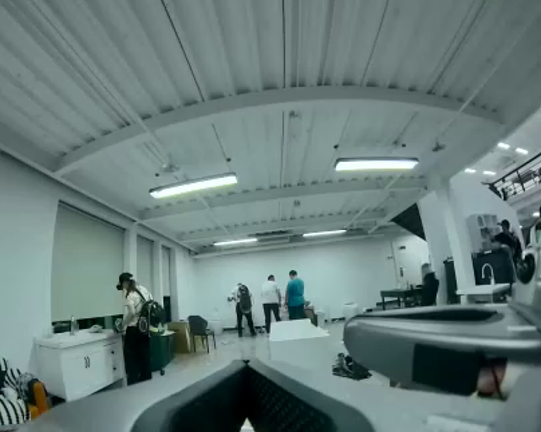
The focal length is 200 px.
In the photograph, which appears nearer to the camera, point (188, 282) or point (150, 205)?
point (150, 205)

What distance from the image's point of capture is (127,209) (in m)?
2.940

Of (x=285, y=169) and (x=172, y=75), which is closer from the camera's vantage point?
(x=172, y=75)

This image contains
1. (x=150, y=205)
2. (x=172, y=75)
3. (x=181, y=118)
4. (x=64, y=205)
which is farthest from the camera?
(x=150, y=205)

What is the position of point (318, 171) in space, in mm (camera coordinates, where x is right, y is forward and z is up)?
(715, 3099, 672)

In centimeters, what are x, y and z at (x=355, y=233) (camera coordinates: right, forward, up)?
(219.7, 513.4, -39.8)

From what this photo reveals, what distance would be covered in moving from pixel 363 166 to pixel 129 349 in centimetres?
344.7

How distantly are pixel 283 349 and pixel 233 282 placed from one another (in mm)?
3027

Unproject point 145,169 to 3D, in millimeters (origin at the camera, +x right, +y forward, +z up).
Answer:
(-1590, 2350, 670)

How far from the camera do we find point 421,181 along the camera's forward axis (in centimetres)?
329.2

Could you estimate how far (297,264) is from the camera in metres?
5.010

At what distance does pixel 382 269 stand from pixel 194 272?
4973 mm

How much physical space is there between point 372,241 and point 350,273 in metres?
1.085

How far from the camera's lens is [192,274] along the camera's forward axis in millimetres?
4801

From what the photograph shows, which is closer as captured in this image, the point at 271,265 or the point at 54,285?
the point at 54,285

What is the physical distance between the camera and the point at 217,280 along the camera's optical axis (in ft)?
15.877

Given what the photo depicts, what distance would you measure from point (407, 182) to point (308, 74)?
2679 millimetres

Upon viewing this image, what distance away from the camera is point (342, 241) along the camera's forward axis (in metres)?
5.203

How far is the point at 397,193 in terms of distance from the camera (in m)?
3.959

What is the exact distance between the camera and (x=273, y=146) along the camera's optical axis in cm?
247.6

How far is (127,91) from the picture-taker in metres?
1.382

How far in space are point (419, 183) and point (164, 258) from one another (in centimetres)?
542.5

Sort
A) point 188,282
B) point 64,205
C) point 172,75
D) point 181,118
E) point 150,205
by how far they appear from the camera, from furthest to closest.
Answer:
point 188,282 > point 150,205 > point 64,205 > point 181,118 > point 172,75
